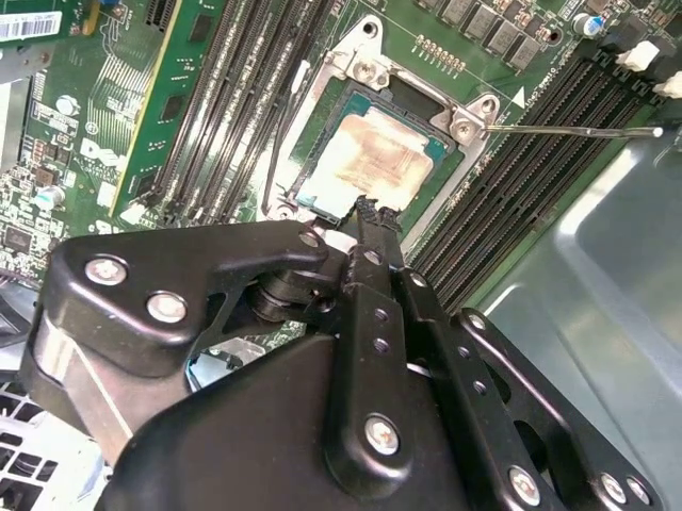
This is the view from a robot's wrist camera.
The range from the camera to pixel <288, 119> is 17.2 cm.
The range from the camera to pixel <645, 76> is 15.0 cm.
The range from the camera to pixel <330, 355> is 8.1 cm.
